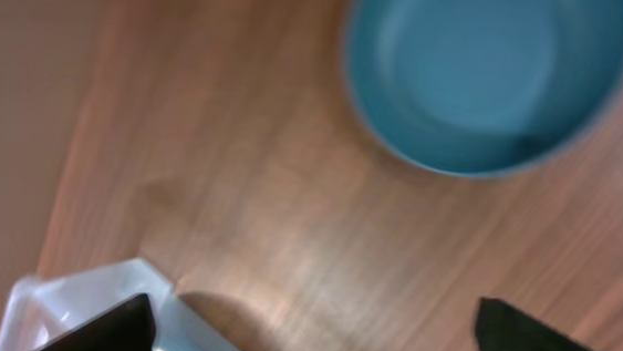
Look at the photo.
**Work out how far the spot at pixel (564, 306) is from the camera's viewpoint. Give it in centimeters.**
30.0

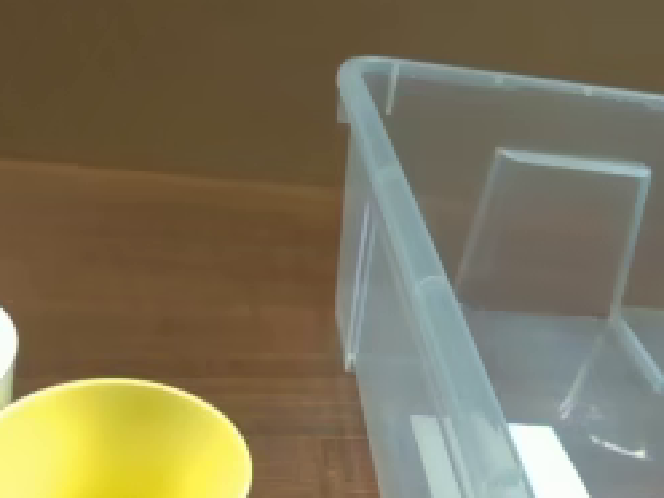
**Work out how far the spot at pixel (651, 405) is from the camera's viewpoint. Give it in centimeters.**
44.1

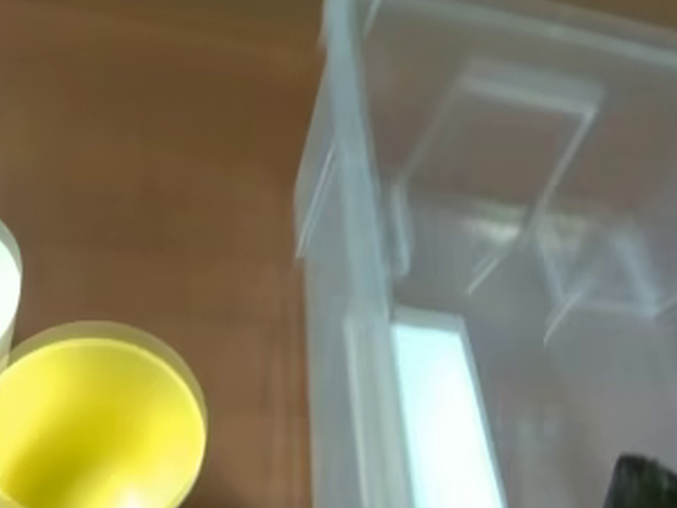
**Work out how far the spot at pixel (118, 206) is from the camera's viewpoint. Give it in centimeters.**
42.0

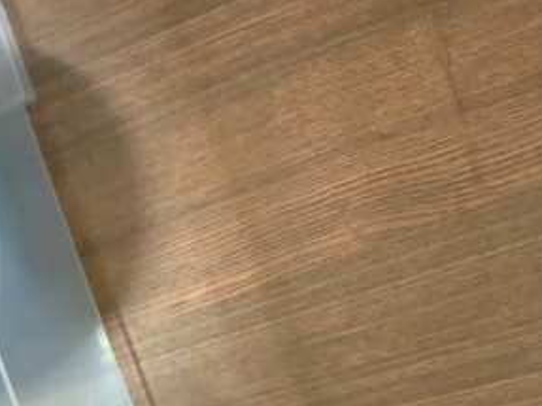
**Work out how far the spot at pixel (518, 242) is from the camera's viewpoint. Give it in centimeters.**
30.3

